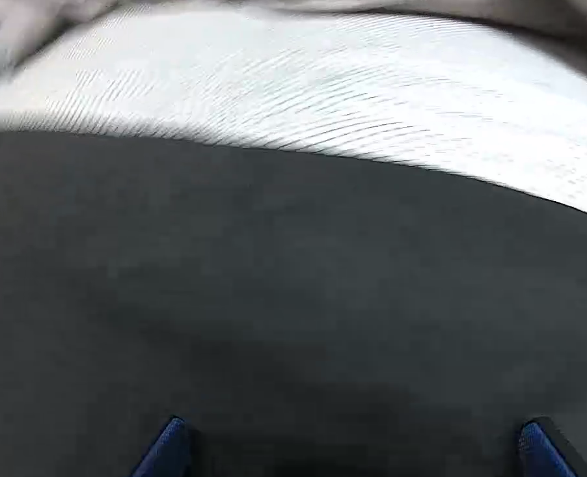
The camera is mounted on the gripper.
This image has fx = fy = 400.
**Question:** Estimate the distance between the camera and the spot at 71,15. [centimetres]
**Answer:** 50.8

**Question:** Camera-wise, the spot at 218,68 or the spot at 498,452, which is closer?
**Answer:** spot at 498,452

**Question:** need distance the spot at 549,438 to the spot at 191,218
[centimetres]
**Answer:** 17.2

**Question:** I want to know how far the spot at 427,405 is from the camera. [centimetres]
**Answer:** 11.6

